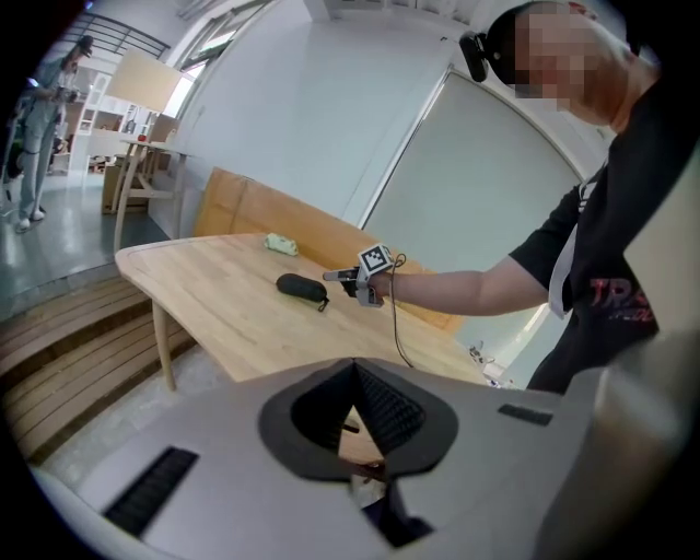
Can you tell how far the case at (x=302, y=287) is from the camera in cm? -> 50
Give me the depth of point (x=363, y=352). Use cm. -> 43
which is nearer, point (x=428, y=163) or point (x=302, y=335) -> point (x=302, y=335)
By what amount is point (x=464, y=331) deeper than point (x=311, y=150) in cm? -> 30
What's the camera's distance to point (x=288, y=323) in cm? -> 40
Camera-to-point (x=211, y=213) range in cm? -> 92
